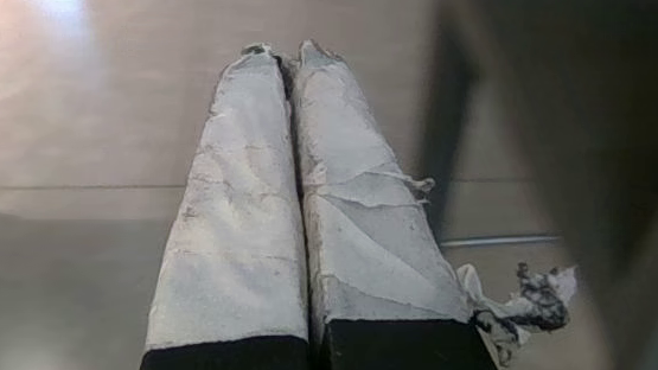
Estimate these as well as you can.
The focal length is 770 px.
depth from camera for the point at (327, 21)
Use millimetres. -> 1474 mm
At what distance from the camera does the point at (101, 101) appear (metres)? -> 1.307 m
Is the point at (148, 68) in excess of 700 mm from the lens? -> yep
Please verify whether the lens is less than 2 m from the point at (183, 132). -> yep
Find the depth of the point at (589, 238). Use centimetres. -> 39.9 cm
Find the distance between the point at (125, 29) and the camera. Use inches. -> 57.3 in
